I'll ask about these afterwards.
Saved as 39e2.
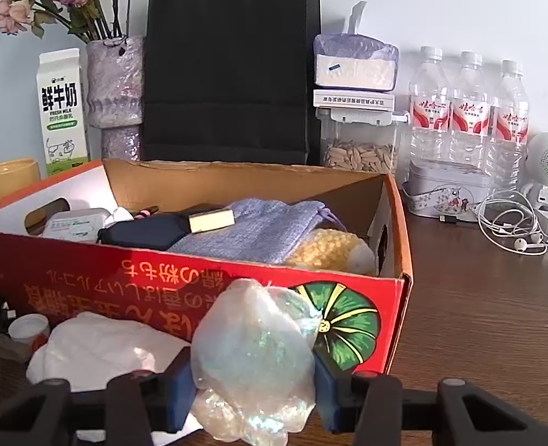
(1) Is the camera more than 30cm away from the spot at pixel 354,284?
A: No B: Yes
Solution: A
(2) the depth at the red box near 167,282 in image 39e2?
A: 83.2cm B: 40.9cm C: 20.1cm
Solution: C
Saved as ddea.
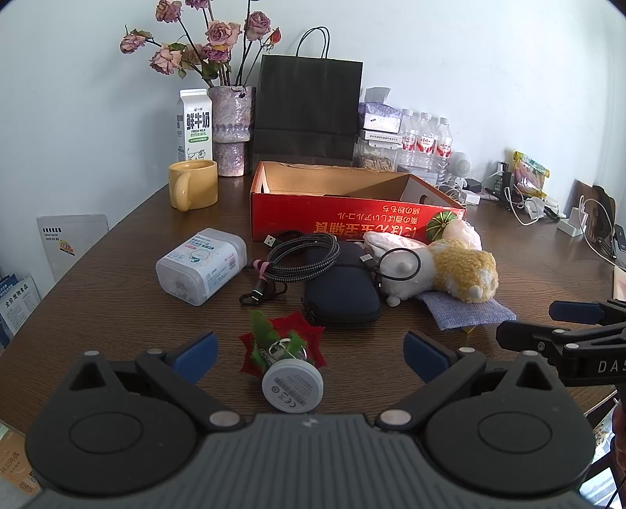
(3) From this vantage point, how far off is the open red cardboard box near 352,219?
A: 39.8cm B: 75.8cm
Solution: A
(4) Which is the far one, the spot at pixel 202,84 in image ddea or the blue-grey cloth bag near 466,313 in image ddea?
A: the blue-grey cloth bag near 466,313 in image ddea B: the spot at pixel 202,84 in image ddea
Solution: B
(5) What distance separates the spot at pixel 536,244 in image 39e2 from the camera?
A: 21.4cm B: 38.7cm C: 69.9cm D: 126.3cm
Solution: B
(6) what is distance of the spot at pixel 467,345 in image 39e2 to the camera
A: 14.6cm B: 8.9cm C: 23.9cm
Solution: C
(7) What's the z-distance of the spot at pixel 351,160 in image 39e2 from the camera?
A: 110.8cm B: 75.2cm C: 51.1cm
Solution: C
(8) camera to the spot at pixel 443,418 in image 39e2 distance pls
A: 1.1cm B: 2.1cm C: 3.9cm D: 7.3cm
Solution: D
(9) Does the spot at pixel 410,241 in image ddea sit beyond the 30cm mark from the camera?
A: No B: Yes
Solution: B
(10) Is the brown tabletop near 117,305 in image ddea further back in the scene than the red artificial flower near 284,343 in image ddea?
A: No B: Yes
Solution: B
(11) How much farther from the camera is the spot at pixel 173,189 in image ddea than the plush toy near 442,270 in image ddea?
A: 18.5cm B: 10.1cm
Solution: A
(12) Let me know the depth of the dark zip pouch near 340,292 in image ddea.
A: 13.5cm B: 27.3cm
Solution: B
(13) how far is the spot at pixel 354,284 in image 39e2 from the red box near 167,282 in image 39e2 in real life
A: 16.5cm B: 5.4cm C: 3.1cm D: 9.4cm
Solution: D
